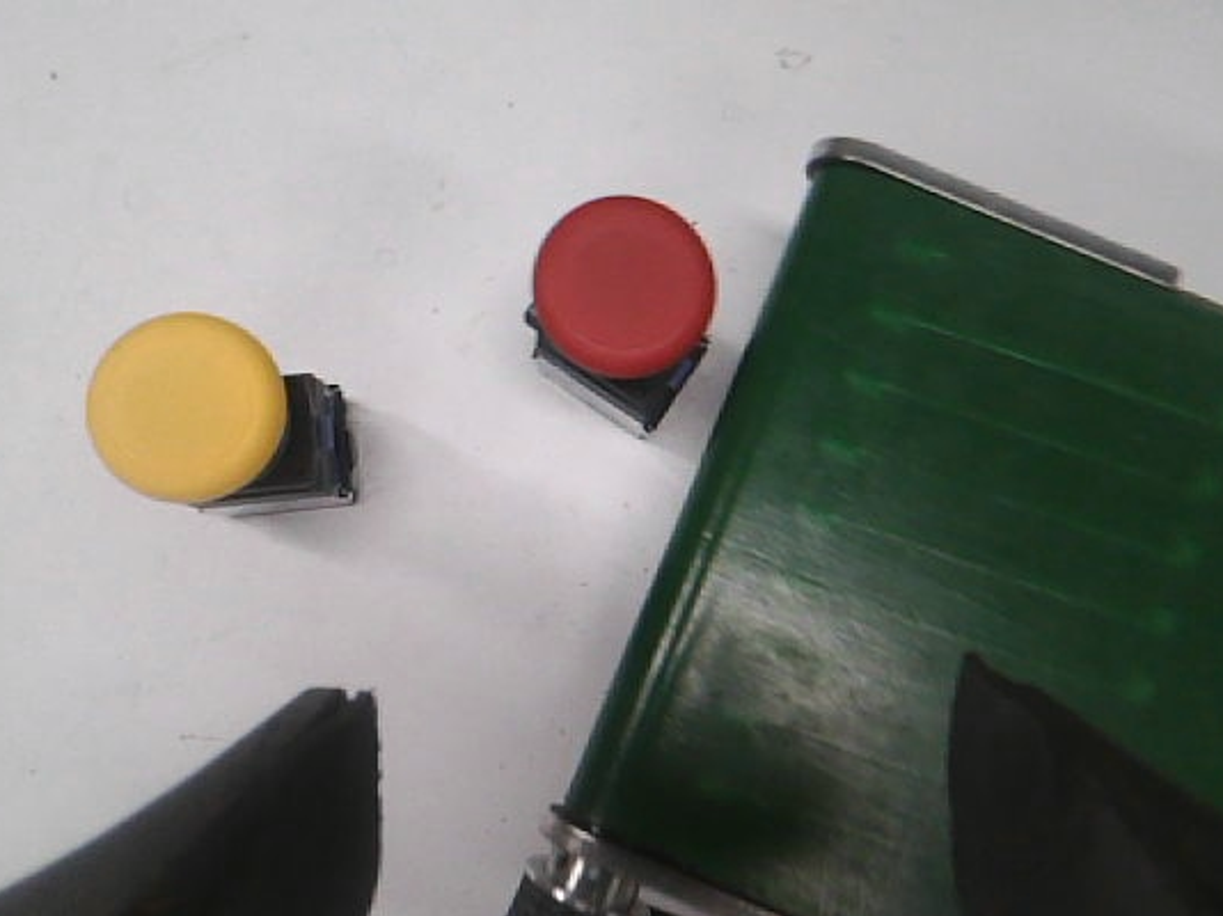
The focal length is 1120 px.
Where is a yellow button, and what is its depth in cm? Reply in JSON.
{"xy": [188, 401], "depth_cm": 22.7}
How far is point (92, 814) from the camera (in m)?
0.288
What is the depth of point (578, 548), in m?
0.301
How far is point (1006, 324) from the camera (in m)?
0.241
